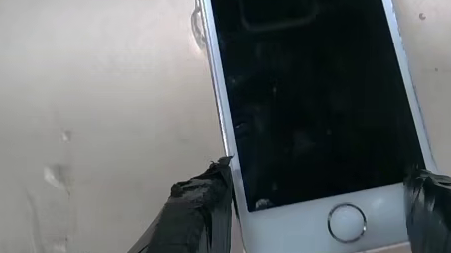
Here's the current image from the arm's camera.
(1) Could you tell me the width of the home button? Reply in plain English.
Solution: Maybe 0.4 inches.
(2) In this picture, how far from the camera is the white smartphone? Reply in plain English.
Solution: It's roughly 4.3 inches from the lens.
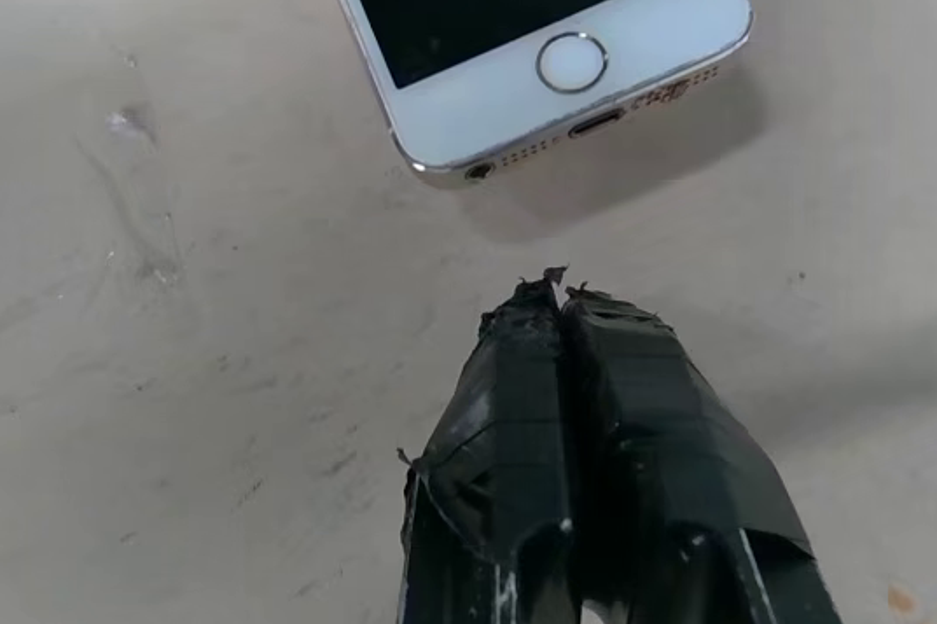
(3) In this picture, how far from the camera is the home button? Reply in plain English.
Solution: It's roughly 4.2 inches from the lens.
